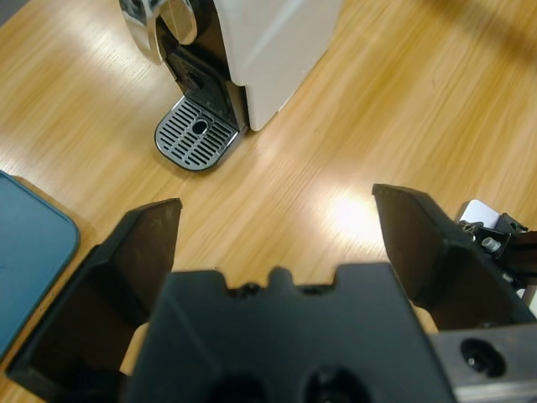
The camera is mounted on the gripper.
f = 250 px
Give me the width of the drip tray, please.
Options: 43 millimeters | 84 millimeters

84 millimeters

Compute the depth of the drip tray in camera coordinates.
Options: 298 millimeters | 202 millimeters

298 millimeters

